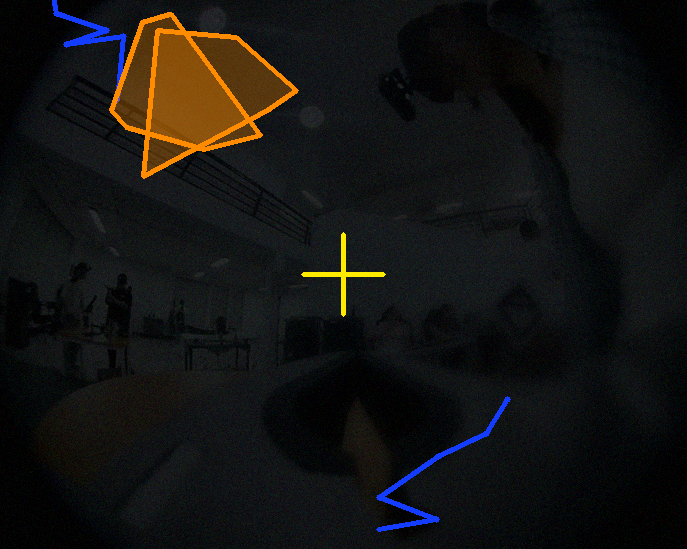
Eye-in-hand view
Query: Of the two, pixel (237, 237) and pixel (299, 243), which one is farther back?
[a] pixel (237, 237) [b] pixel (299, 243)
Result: [b]
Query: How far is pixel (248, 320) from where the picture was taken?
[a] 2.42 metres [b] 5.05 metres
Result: [b]
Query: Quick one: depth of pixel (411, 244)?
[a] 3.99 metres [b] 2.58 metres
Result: [b]
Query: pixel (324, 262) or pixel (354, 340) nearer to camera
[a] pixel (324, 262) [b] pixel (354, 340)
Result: [b]
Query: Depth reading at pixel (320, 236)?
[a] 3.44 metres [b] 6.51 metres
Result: [a]
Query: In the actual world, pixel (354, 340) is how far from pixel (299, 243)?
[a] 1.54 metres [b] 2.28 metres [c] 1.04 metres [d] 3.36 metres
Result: [b]
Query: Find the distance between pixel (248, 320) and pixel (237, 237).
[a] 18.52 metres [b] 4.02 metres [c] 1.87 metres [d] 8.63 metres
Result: [b]
